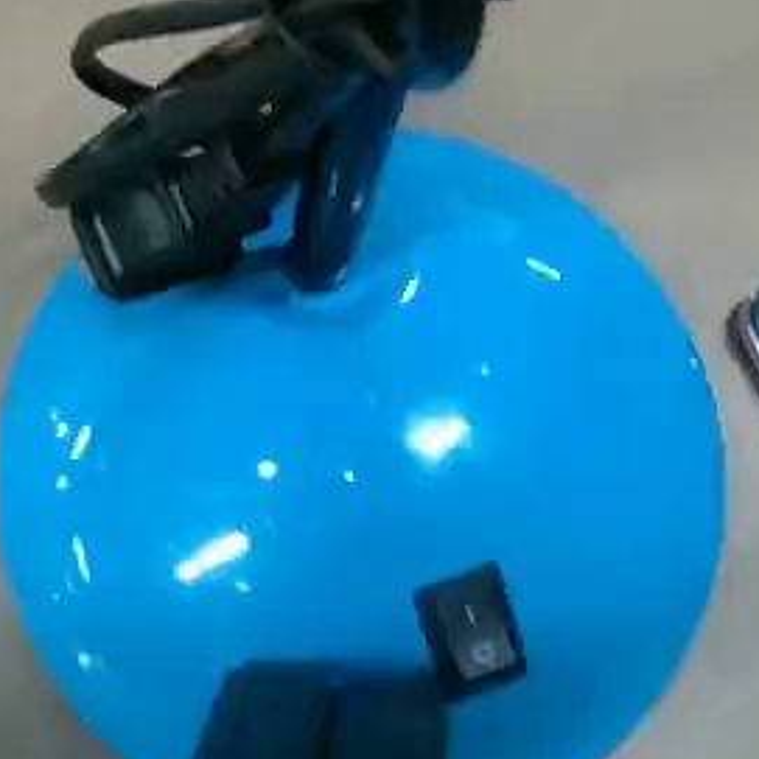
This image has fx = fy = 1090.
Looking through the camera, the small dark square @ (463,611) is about 17.3 cm away.
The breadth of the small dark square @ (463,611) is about 1.4 cm.
